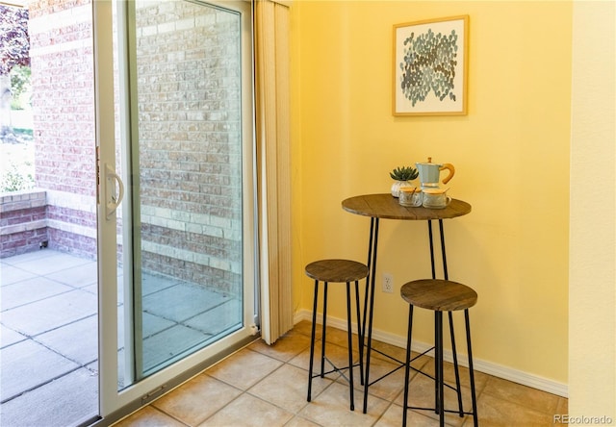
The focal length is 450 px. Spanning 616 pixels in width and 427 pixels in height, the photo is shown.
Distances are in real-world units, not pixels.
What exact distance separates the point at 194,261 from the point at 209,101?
0.88m

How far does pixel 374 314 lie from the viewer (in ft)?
9.48

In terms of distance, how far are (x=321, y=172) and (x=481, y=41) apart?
120 centimetres

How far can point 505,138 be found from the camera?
90.5 inches

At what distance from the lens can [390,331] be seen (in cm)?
282

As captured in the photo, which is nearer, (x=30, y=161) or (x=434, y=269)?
(x=434, y=269)

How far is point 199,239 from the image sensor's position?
98.1 inches

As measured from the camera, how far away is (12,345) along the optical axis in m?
2.93

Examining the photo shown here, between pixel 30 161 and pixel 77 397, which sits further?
pixel 30 161

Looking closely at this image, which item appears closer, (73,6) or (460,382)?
(460,382)

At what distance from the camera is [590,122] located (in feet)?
3.59

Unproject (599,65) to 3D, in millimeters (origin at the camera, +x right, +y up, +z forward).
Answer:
(692, 351, 1075)

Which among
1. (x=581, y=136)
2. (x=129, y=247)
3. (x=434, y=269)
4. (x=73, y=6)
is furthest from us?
(x=73, y=6)

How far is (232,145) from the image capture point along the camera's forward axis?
8.64ft

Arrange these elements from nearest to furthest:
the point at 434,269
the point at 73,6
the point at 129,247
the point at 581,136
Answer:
the point at 581,136, the point at 129,247, the point at 434,269, the point at 73,6

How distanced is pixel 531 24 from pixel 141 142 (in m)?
1.95

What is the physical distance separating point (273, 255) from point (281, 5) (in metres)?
1.49

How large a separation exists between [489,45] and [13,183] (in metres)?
4.65

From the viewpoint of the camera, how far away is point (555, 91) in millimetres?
2146

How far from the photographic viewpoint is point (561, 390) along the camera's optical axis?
2.27 m

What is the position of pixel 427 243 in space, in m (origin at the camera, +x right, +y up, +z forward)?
(0.69, -0.17, 2.61)

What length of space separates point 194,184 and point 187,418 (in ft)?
3.80

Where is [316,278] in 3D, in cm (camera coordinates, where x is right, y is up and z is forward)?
(4, -32, 220)
